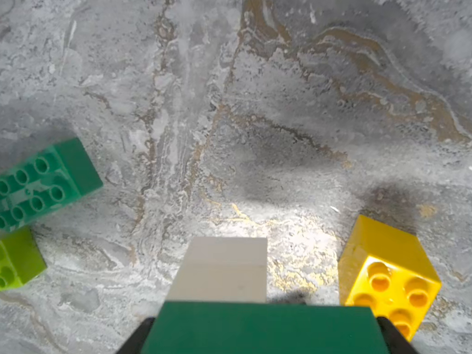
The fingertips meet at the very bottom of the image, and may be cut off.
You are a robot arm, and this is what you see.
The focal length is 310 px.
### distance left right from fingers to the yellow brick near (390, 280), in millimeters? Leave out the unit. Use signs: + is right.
51

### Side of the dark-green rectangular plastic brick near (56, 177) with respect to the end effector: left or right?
left

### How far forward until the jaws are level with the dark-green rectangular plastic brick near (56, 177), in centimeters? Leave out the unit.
8.6

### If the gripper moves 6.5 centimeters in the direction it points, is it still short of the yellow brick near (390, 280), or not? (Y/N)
N

